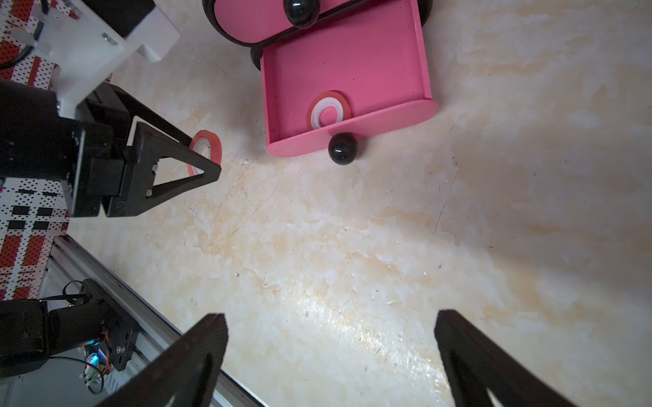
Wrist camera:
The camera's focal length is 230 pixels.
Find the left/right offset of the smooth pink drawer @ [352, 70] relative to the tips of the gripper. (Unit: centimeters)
right: 2.6

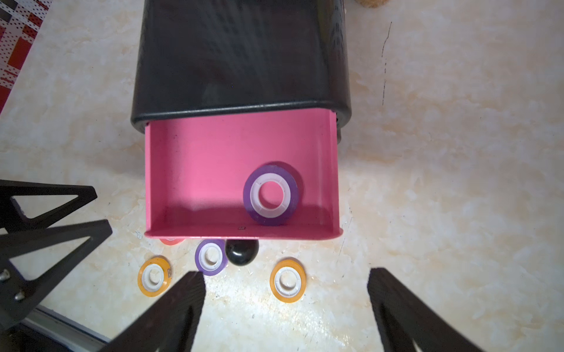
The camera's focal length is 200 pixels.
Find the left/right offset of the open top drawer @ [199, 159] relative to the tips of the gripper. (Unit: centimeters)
left: 9.0

